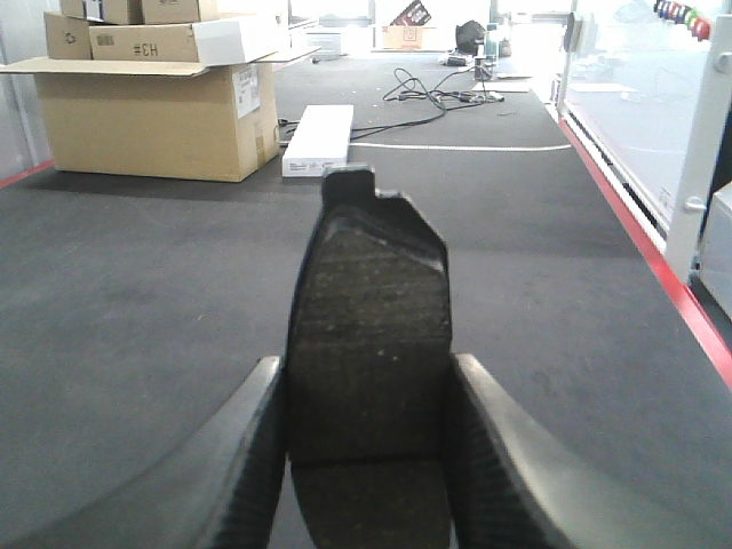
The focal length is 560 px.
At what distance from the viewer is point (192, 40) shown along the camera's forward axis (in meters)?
1.087

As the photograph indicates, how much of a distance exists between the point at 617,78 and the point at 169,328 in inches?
40.80

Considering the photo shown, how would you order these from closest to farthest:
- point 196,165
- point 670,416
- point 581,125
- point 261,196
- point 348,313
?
point 348,313
point 670,416
point 261,196
point 196,165
point 581,125

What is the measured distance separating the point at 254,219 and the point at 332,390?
0.899 m

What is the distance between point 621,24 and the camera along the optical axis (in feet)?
3.908

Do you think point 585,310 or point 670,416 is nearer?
point 670,416

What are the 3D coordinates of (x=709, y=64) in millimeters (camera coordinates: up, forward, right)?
(240, 717, 431)

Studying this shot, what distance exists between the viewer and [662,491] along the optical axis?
0.452m

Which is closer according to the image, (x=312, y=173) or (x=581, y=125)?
(x=312, y=173)

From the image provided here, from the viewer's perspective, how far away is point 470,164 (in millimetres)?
1268

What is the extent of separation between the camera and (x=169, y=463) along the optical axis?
8.2cm

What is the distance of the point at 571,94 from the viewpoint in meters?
1.748

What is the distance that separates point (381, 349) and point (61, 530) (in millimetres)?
67

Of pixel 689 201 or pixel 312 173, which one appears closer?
pixel 689 201

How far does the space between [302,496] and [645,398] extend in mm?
519

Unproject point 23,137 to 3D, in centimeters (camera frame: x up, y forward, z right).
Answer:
(26.4, 128.2, -76.1)

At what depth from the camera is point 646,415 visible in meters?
0.530

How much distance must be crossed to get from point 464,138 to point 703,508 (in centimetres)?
114.4

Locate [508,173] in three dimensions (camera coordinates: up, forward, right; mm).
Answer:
(175, 1201, 303)

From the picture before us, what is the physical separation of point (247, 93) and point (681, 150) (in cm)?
79.3

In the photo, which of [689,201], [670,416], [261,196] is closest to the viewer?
[670,416]

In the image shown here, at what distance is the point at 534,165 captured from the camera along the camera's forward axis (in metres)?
1.244

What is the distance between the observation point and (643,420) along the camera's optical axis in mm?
524
